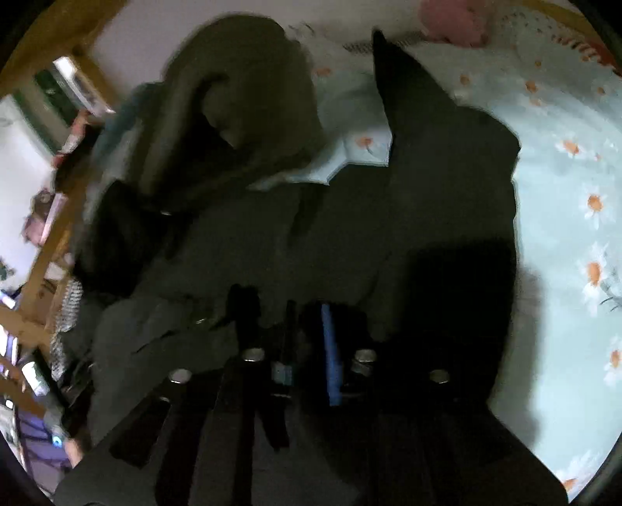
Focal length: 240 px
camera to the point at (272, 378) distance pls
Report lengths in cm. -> Approximately 7.3 centimetres.
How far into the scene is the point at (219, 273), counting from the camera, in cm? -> 20.8 centimetres, roughly.
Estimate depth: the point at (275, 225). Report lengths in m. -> Looks like 0.204 metres.
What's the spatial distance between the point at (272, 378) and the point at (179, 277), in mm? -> Estimated: 195 millimetres.
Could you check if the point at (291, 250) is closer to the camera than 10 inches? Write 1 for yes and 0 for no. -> 1
